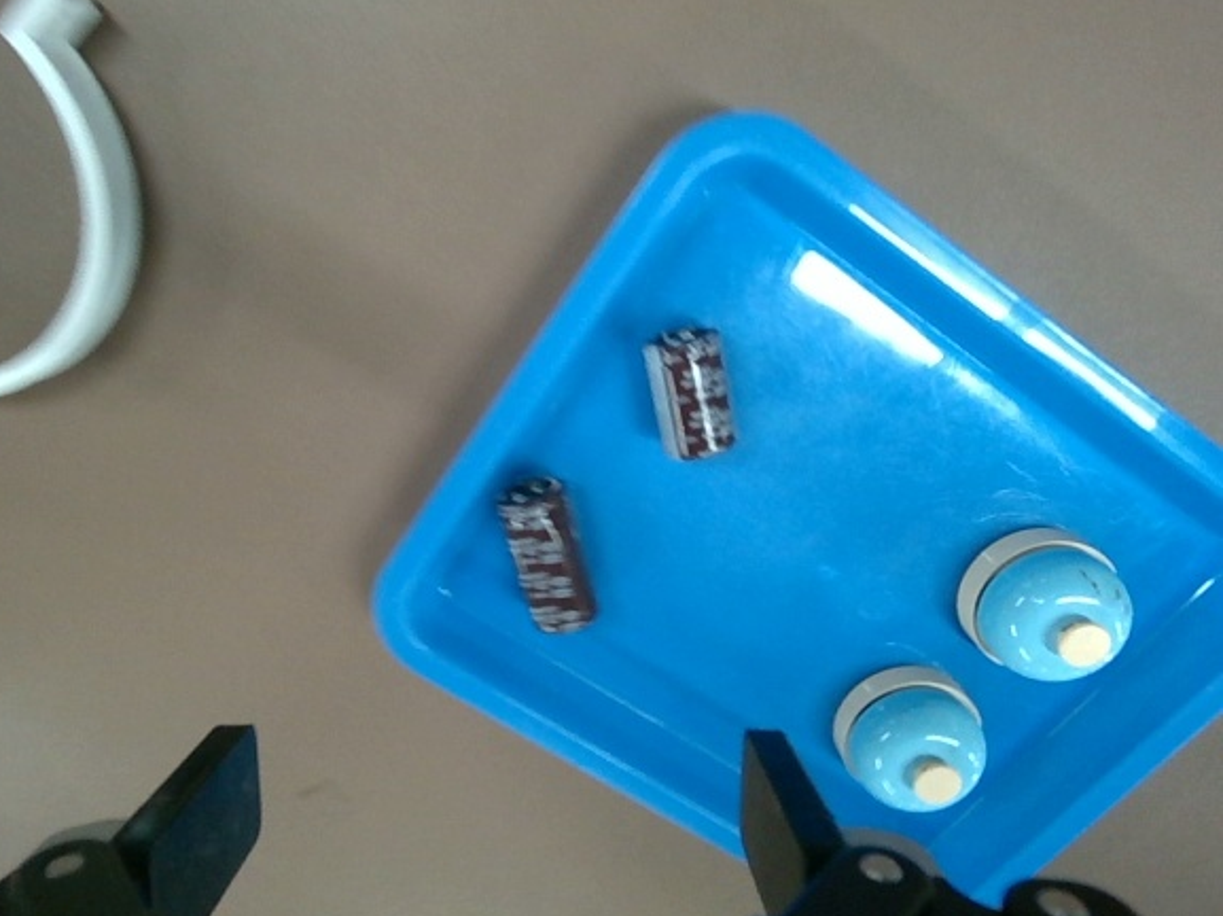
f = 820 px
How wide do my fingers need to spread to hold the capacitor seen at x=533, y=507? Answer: roughly 2.7 cm
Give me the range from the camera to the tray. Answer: roughly 34.0 cm
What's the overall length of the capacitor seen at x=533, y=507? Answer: roughly 6.6 cm
